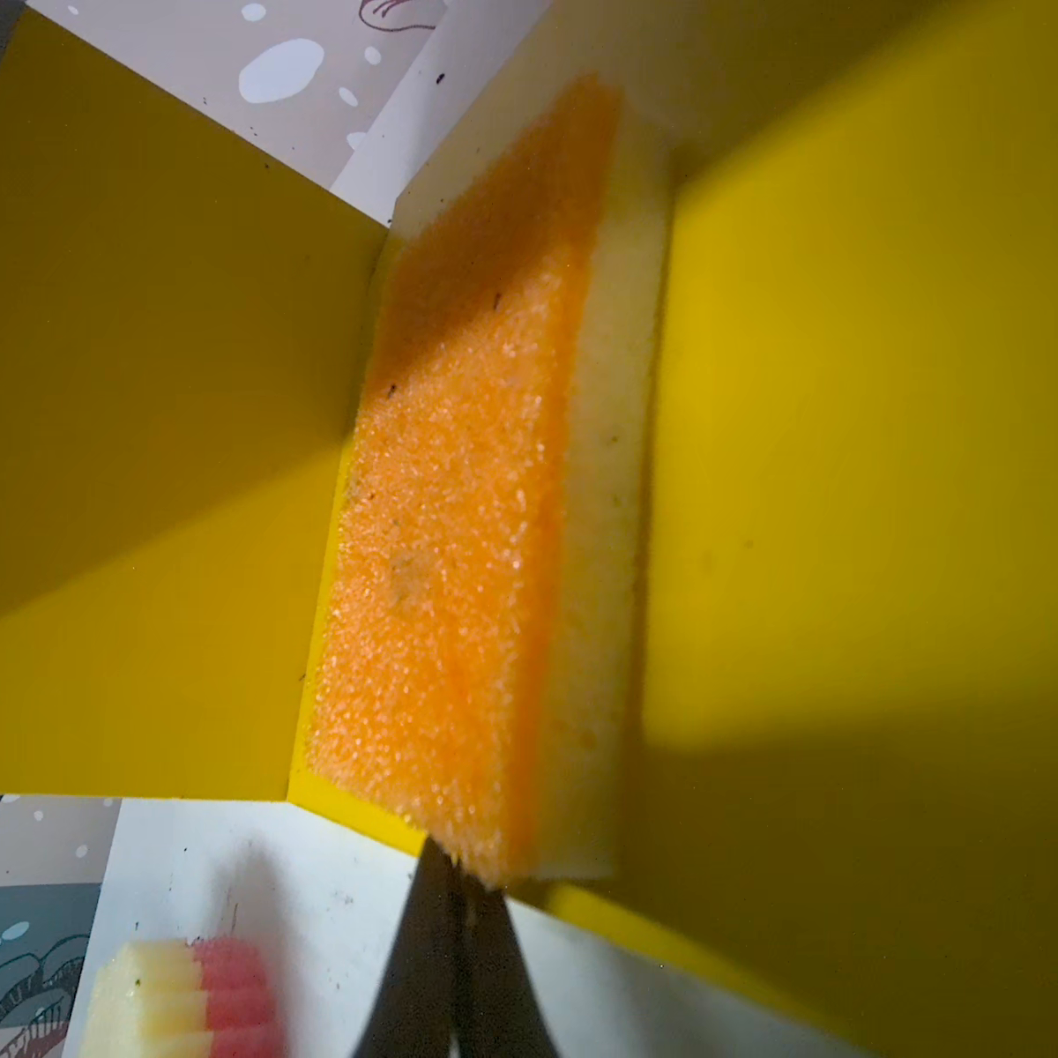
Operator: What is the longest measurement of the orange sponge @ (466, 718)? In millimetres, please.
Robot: ~110 millimetres
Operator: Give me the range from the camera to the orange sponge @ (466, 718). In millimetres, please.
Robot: ~81 millimetres
